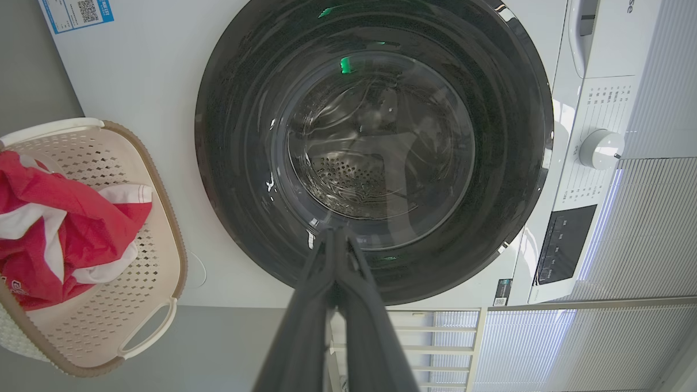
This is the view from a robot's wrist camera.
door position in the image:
(234,129)
